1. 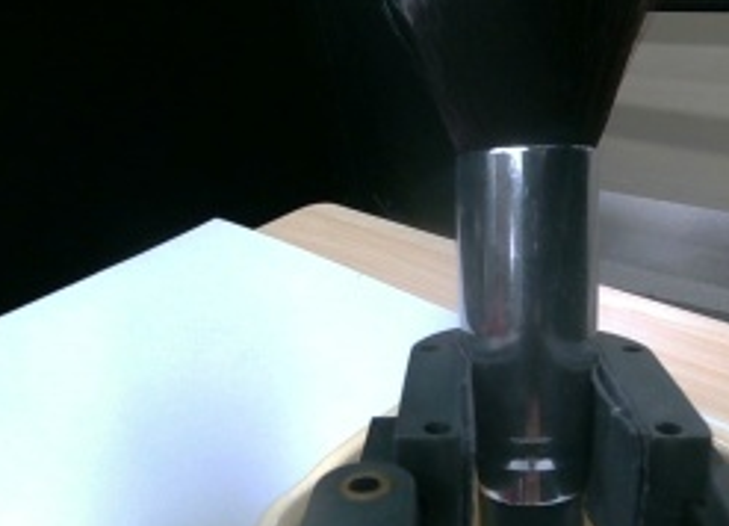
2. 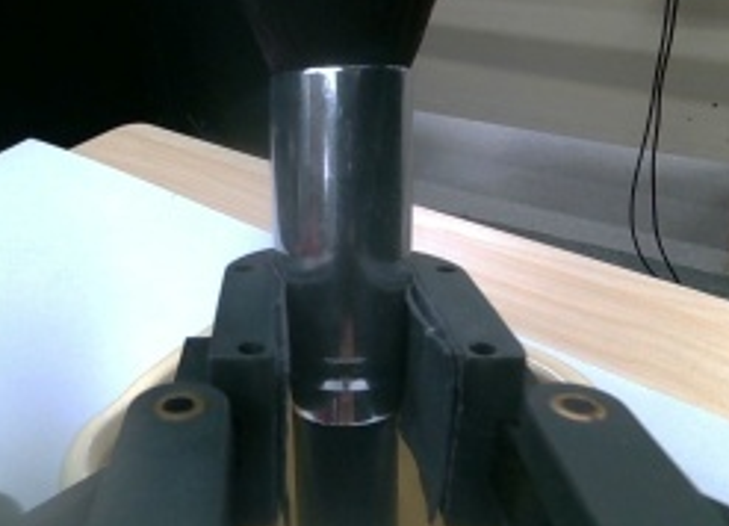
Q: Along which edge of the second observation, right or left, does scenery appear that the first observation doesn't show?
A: right
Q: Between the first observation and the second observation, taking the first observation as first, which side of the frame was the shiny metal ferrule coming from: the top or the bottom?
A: the bottom
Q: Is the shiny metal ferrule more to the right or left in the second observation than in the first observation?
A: left
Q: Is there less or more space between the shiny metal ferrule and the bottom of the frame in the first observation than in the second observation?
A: less
